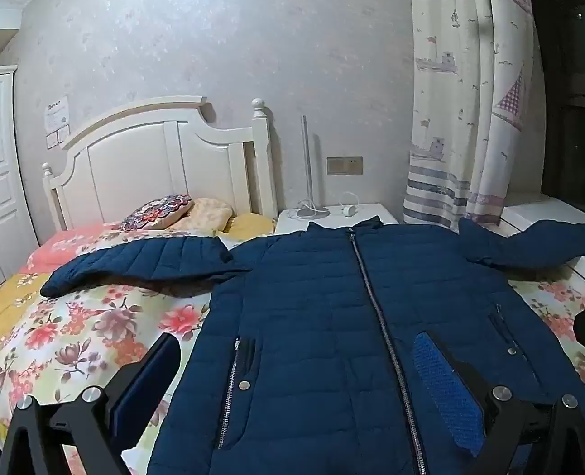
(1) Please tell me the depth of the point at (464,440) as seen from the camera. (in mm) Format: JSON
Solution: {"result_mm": 53}
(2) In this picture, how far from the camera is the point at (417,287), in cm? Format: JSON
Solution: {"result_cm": 42.1}
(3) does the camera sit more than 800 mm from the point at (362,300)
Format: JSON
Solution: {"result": false}
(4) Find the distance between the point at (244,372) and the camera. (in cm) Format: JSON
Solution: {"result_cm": 30.5}
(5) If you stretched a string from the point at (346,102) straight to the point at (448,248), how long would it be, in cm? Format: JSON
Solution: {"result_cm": 97.2}
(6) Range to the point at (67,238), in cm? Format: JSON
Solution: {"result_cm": 123.0}
